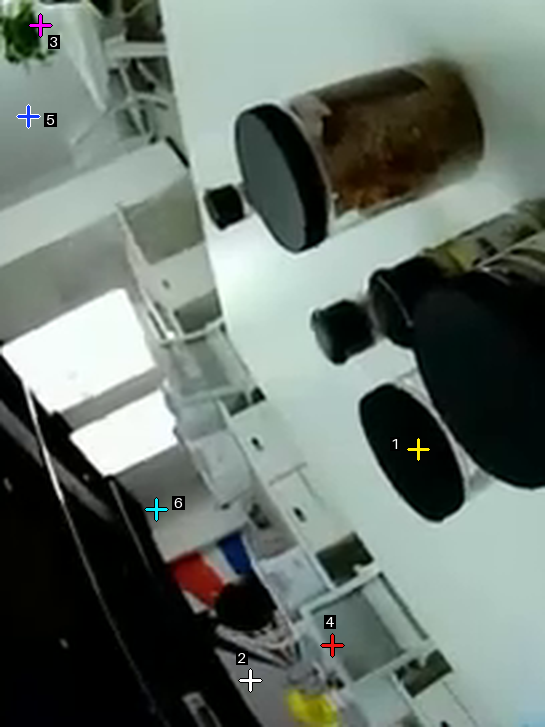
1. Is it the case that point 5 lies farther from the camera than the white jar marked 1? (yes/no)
Yes
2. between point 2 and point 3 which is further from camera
The more distant is point 2.
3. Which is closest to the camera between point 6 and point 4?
It looks like point 4 is nearer.
